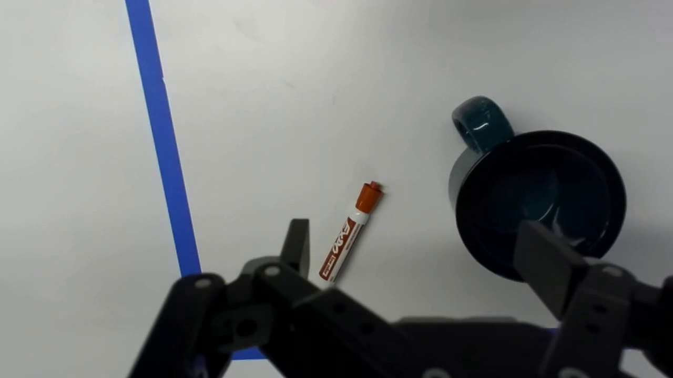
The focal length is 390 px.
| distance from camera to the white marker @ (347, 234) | 0.356 meters |
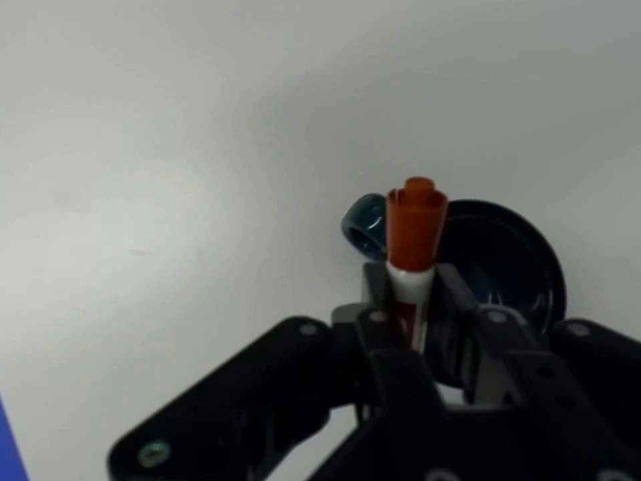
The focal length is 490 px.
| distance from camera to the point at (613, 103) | 0.380 meters |
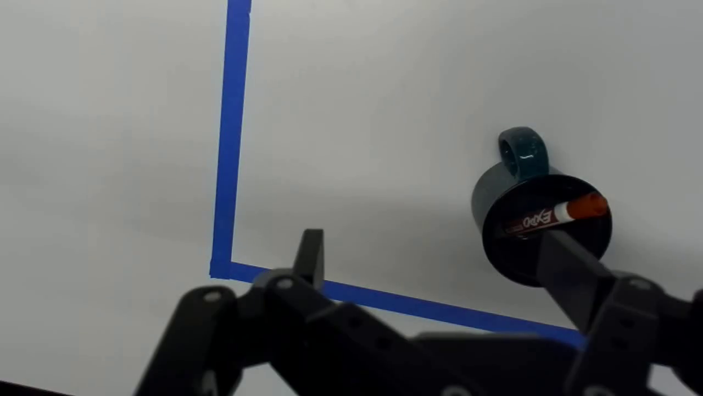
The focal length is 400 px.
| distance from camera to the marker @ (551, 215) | 0.347 meters |
